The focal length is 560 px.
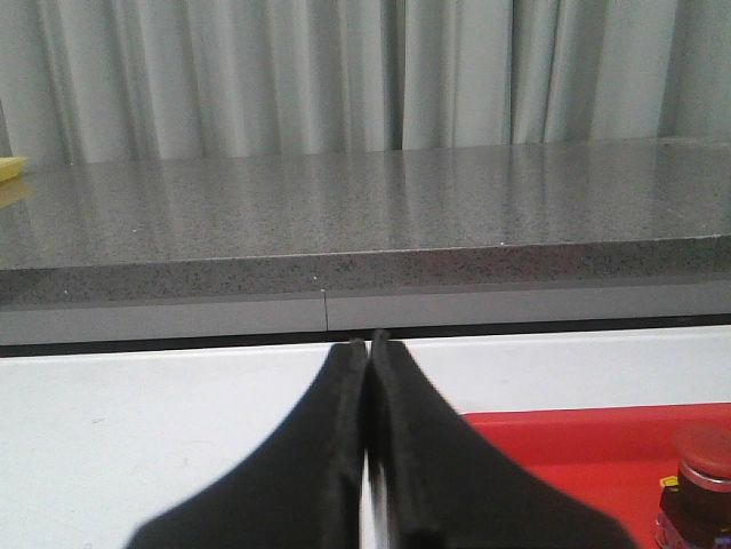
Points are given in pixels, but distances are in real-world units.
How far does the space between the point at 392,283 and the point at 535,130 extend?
69.0 centimetres

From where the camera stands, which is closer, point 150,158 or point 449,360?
point 449,360

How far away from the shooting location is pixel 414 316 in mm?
575

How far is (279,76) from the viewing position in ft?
3.575

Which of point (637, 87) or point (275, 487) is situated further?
point (637, 87)

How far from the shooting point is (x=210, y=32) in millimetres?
1067

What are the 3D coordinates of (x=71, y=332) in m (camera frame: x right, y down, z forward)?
(-0.303, 0.085, 0.580)

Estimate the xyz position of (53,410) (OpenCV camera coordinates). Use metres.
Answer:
(-0.270, 0.139, 0.487)

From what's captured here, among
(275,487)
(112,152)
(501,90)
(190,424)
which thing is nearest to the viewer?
(275,487)

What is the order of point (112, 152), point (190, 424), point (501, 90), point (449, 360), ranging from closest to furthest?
point (190, 424), point (449, 360), point (501, 90), point (112, 152)

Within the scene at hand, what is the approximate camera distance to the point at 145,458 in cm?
42.2

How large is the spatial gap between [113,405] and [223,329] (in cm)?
12.7

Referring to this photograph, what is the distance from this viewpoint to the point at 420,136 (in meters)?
1.118

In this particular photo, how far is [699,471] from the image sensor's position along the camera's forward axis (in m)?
0.278

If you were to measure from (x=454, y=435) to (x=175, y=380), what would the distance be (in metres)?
0.489

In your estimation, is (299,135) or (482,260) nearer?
(482,260)

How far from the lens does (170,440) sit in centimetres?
43.9

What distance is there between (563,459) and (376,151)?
81.8 cm

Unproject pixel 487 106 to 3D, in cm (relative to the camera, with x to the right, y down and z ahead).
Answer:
(23.4, -27.5, 108.9)

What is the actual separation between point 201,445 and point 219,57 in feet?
2.748

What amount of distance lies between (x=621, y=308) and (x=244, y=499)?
0.571m

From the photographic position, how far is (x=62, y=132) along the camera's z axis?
3.811ft

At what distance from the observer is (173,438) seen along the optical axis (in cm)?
44.0
